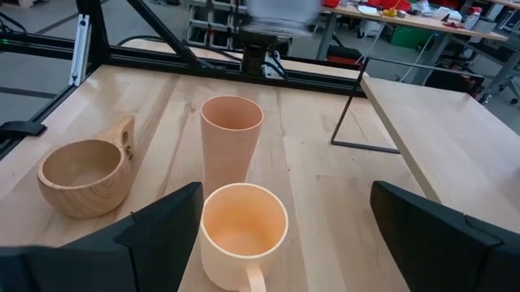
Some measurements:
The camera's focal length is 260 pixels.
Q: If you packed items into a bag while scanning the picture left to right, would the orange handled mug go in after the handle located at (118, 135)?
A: Yes.
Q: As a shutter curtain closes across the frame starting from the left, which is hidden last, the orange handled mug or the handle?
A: The orange handled mug.
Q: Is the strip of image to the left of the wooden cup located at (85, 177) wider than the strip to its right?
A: No.
